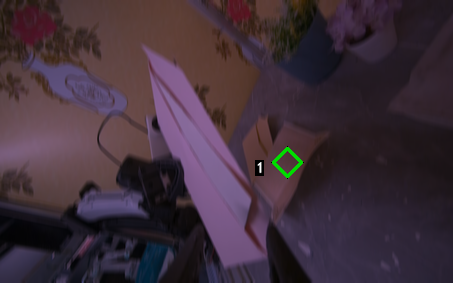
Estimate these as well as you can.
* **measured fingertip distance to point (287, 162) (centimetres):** 32.7
